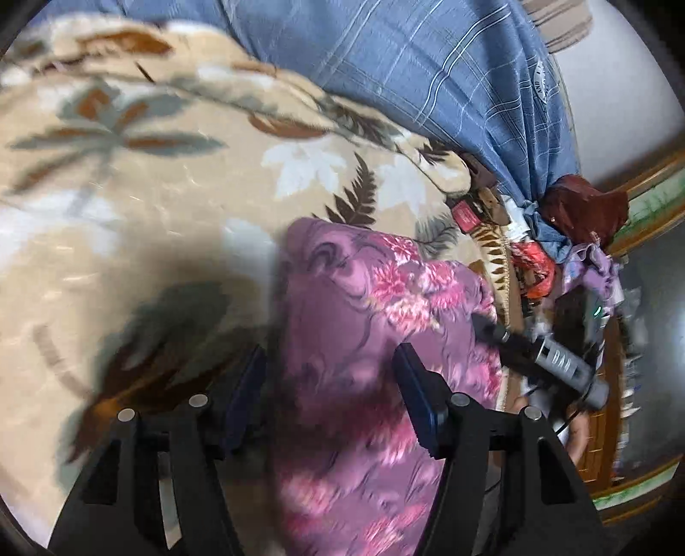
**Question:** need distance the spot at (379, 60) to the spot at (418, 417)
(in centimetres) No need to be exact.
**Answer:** 38 cm

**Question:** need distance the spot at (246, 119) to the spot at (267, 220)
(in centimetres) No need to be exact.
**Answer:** 11 cm

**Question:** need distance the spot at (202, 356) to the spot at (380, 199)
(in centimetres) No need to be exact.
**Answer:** 23 cm

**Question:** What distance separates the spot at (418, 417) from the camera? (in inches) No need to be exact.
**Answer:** 3 in

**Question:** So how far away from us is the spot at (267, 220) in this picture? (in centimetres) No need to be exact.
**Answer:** 16 cm

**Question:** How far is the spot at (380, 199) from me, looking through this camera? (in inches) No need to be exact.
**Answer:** 11 in

